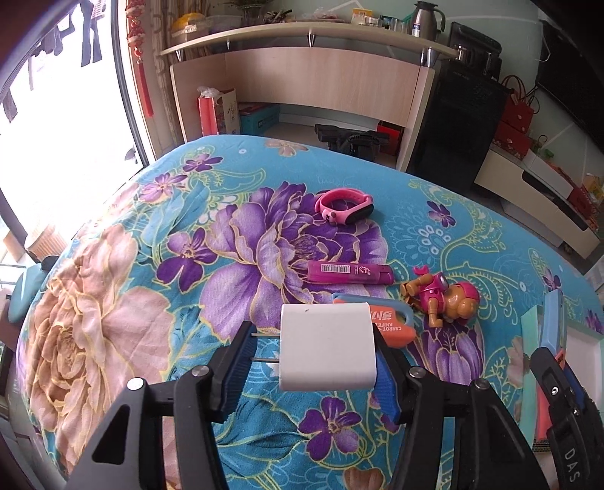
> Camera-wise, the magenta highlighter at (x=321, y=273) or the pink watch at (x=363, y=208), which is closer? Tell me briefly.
Should be the magenta highlighter.
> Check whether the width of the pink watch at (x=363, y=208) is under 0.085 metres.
Yes
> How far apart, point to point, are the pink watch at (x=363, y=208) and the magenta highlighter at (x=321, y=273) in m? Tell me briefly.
Just about 0.10 metres.
